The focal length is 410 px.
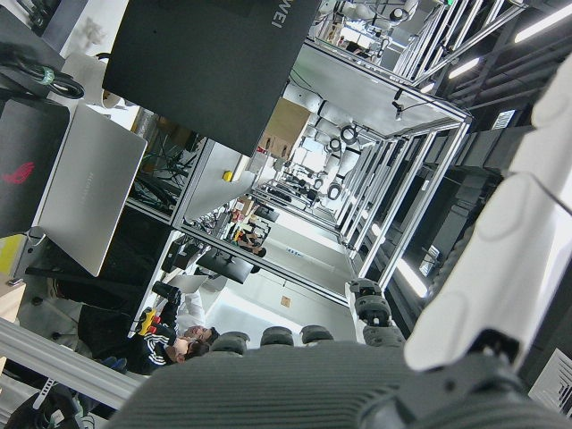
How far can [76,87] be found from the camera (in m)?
0.715

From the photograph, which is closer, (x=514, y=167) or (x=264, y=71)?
(x=514, y=167)

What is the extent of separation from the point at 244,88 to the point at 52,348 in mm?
487

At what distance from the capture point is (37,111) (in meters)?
0.705

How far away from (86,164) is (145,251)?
1.568m

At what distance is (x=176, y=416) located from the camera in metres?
0.126

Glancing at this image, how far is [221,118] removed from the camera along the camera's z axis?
2.346 feet

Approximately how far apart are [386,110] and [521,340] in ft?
9.528

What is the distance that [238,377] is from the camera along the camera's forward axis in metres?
0.119

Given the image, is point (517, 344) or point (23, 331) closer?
point (517, 344)

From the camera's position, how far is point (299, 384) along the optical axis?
113 mm

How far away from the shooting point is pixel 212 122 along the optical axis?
0.718 metres

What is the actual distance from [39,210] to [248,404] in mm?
981

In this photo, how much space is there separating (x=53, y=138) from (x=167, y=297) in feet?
5.382

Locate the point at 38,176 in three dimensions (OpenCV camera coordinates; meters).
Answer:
(-0.475, -0.078, 0.791)

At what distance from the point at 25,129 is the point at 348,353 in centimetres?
75.6

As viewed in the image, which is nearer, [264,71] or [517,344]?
[517,344]

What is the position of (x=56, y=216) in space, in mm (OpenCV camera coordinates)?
(-516, -1, 926)

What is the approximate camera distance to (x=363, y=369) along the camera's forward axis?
11.8cm

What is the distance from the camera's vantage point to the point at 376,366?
120mm

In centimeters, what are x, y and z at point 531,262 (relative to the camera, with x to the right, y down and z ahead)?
(6.3, 1.2, 10.6)

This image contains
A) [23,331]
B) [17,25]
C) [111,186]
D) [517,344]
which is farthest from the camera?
[111,186]

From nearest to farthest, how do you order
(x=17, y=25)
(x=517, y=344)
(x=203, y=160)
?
1. (x=517, y=344)
2. (x=17, y=25)
3. (x=203, y=160)
